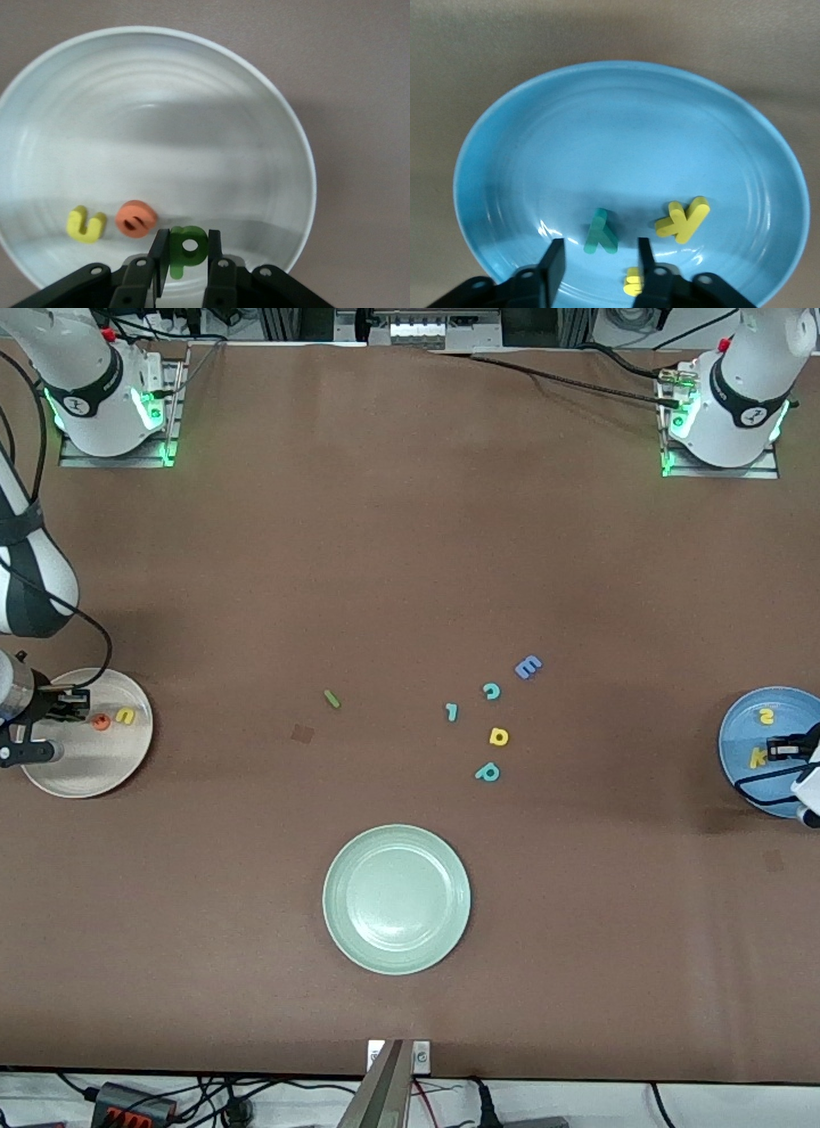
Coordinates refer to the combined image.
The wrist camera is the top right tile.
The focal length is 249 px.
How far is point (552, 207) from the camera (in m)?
0.163
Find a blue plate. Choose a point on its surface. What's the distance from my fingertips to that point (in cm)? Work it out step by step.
Where the fingertips would meet: pixel (601, 250), depth ≈ 16.4 cm
Blue plate: pixel (603, 142), depth ≈ 13.9 cm
Ahead = object depth - fingertip depth = 13.9 - 16.4 = -2.5 cm
Right of the fingertips ≈ 0.3 cm
Down from the fingertips ≈ -7.0 cm
Straight-line distance = sqrt(ahead^2 + right^2 + down^2) = sqrt((-2.5)^2 + 0.3^2 + (-7.0)^2) = 7.4 cm
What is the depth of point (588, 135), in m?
0.137
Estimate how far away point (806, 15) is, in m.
0.107
